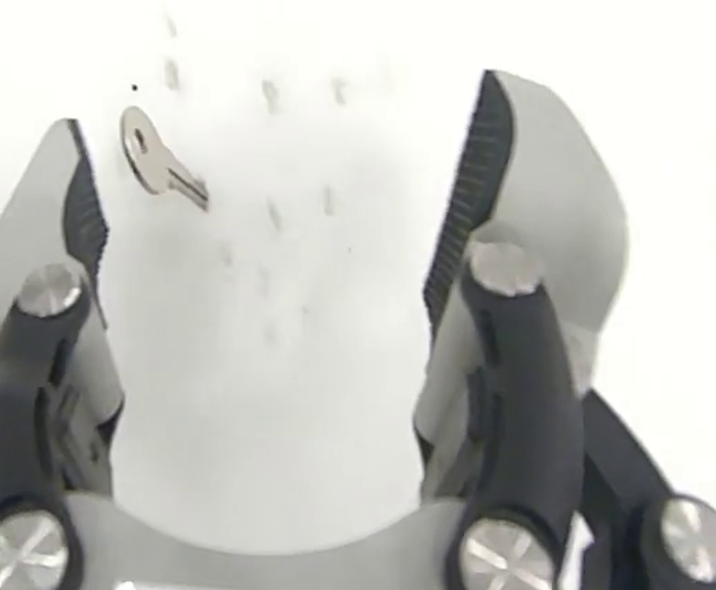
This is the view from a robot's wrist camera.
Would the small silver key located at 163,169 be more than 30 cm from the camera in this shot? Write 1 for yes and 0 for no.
0
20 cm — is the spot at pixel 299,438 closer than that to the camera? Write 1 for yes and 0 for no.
1
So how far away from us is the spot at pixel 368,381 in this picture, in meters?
~0.166 m.
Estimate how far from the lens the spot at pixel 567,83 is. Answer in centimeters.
~17.4 cm.
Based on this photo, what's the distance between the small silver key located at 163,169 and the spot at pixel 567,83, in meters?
~0.106 m.
